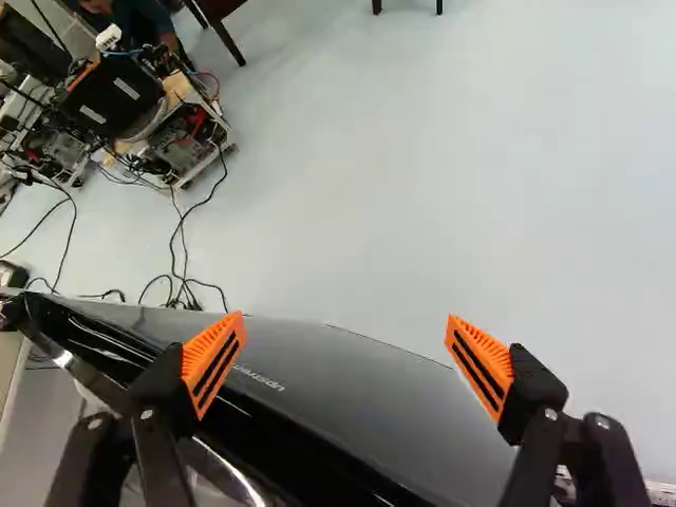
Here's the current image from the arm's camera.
more distant: point (461,288) or point (69,146): point (69,146)
depth reading for point (319,218): 112 centimeters
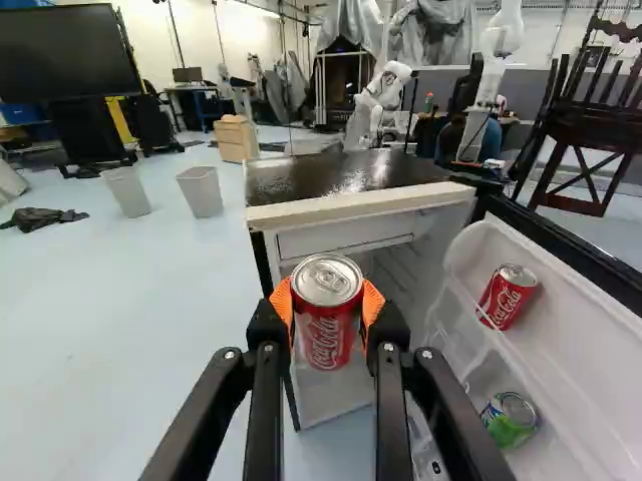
more distant: point (69,187) or point (355,174): point (69,187)
depth reading for point (425,49): 345 centimeters
